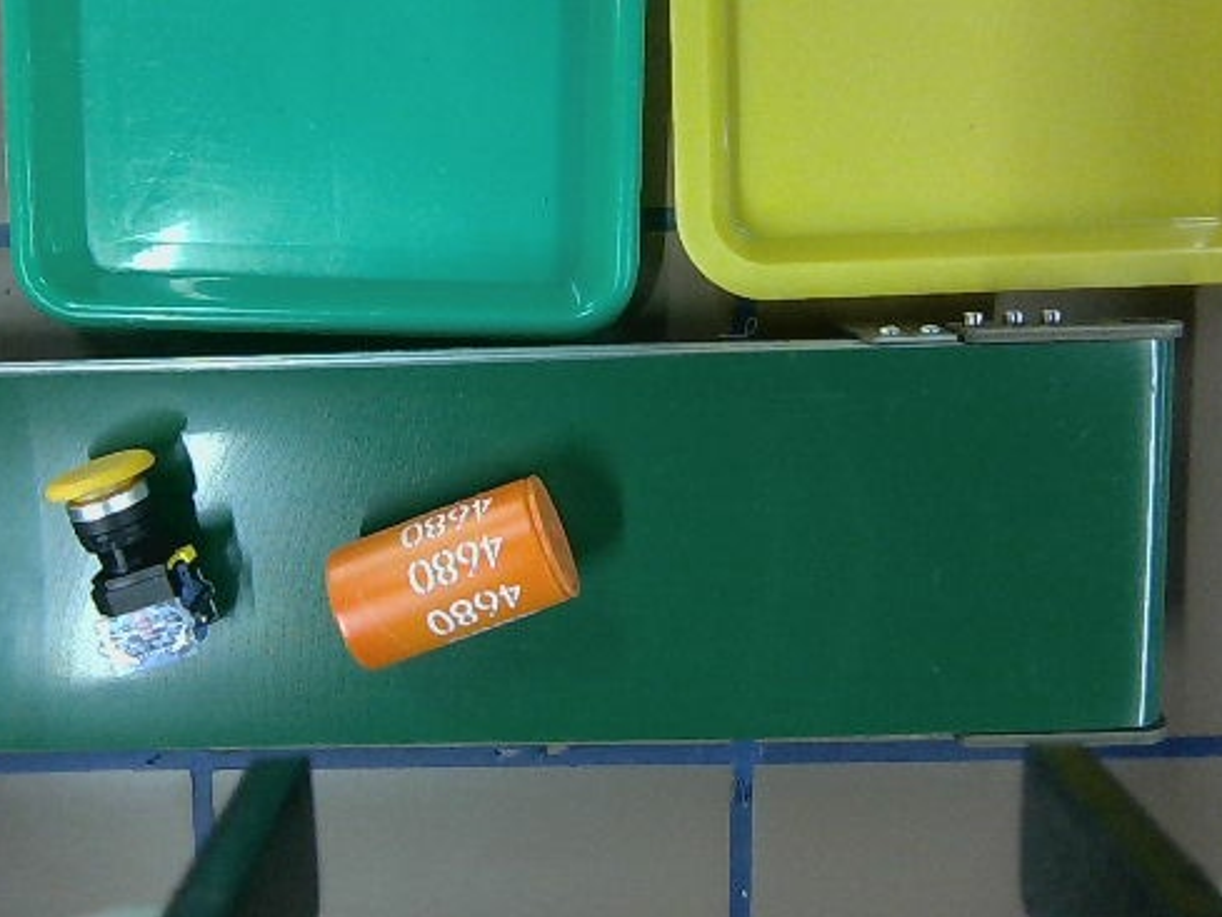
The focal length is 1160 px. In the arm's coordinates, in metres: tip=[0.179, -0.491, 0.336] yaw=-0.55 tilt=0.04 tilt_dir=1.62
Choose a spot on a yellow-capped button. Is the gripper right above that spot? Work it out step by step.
Yellow-capped button: pixel (111, 470)
Going straight down, the gripper lands at: (625, 455)
Error right in the image ≈ -0.185 m
Error up in the image ≈ 0.000 m
Image right, in the arm's axes = (cos(yaw), sin(yaw)) = (cos(-0.55), sin(-0.55)) = (0.853, -0.523)
Image up, in the arm's axes = (-sin(yaw), cos(yaw)) = (0.523, 0.853)
Move = error right × image right + error up × image up = -0.185 × (0.853, -0.523) + 0.000 × (0.523, 0.853) = (-0.158, 0.097) m
Goal = tip + move = (0.179, -0.491) + (-0.158, 0.097) = (0.021, -0.394) m
Distance to move = √((-0.158)² + 0.097²) = 0.185 m
Lined up (within 0.02 m)? 0.185 ≥ 0.02, so no
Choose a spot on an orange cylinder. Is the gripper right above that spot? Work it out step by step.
Orange cylinder: pixel (478, 563)
Going straight down, the gripper lands at: (625, 455)
Error right in the image ≈ -0.052 m
Error up in the image ≈ -0.033 m
Image right, in the arm's axes = (cos(yaw), sin(yaw)) = (cos(-0.55), sin(-0.55)) = (0.853, -0.523)
Image up, in the arm's axes = (-sin(yaw), cos(yaw)) = (0.523, 0.853)
Move = error right × image right + error up × image up = -0.052 × (0.853, -0.523) + (-0.033) × (0.523, 0.853) = (-0.062, -0.001) m
Goal = tip + move = (0.179, -0.491) + (-0.062, -0.001) = (0.117, -0.492) m
Distance to move = √((-0.062)² + (-0.001)²) = 0.062 m
Lined up (within 0.02 m)? 0.062 ≥ 0.02, so no
